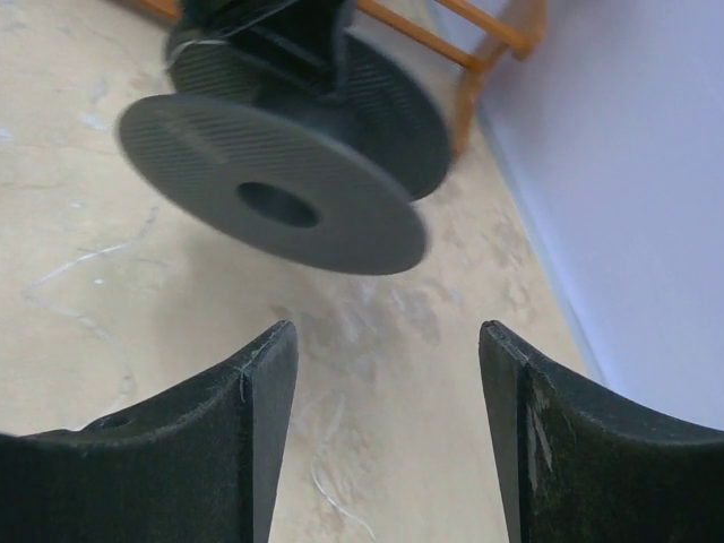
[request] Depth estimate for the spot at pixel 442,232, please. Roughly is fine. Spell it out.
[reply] five hundred fifty-eight millimetres
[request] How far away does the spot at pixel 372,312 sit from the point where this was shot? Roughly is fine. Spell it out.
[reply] four hundred eighty-six millimetres
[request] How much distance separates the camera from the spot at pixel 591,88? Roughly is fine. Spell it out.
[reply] five hundred forty-five millimetres
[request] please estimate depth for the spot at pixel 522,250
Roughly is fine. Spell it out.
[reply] five hundred ninety-three millimetres
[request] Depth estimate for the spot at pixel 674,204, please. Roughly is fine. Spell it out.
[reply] four hundred seventy-eight millimetres
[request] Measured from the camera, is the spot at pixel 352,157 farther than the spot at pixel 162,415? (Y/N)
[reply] Y
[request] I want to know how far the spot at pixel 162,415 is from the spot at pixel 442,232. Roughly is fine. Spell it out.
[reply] four hundred ninety-nine millimetres
